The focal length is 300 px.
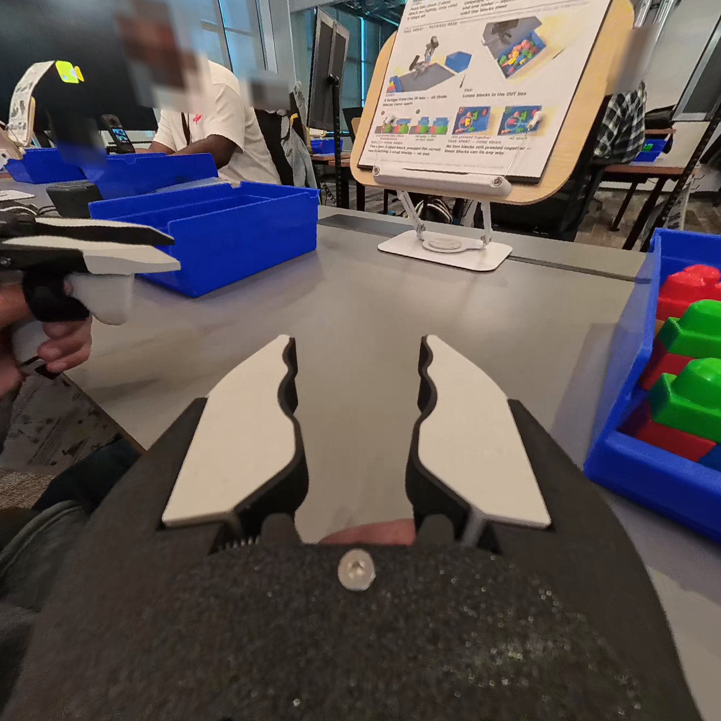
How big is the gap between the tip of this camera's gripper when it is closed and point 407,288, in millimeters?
326

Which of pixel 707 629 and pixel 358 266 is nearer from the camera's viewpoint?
pixel 707 629

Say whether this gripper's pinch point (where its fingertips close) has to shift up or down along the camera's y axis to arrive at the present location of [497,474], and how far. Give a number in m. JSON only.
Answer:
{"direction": "down", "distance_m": 0.035}

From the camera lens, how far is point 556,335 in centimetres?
34.5

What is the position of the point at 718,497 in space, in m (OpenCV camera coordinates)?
(0.171, 0.065, 0.144)

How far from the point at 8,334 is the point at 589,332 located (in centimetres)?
54.5

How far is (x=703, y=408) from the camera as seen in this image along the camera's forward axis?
173 mm

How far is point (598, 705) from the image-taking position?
3.7cm

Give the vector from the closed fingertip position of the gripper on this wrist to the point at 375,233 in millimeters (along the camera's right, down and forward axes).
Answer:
(34, -276, 539)

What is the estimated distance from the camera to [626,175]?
5.987 feet

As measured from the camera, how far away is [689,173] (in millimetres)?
1182

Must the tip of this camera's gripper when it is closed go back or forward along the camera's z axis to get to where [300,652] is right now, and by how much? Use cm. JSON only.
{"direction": "back", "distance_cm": 10.3}

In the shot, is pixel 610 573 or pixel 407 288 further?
pixel 407 288

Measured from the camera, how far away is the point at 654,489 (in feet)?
0.532

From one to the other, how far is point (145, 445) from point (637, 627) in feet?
0.890

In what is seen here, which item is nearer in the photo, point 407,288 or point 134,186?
point 407,288

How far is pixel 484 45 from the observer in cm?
41.5

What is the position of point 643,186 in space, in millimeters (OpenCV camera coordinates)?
(4130, -2544, 4421)

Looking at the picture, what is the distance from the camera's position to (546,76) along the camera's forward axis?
38.2cm

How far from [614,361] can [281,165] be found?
5.427 feet

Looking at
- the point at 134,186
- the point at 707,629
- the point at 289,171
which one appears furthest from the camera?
the point at 289,171

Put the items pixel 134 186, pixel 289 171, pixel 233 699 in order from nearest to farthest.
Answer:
pixel 233 699
pixel 134 186
pixel 289 171

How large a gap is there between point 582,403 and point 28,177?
1.818 meters

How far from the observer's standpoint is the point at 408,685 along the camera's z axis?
3.8 cm

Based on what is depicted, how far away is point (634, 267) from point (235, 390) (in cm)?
67.1

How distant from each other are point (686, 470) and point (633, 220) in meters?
4.774

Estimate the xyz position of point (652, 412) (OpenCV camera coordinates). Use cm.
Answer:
(18.5, 3.3, 19.1)
